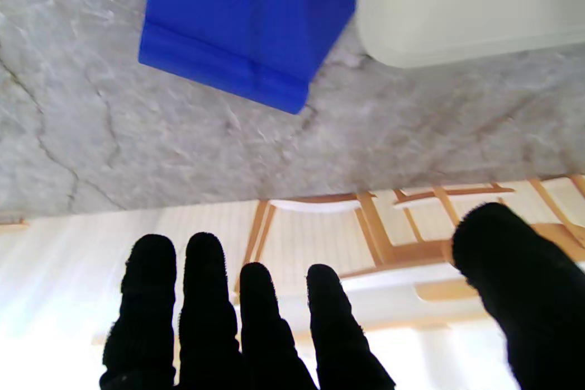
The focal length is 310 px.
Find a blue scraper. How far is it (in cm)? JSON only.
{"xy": [247, 44], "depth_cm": 19.5}
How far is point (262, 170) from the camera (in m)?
0.35
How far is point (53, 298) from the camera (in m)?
0.34
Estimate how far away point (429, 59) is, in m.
0.20
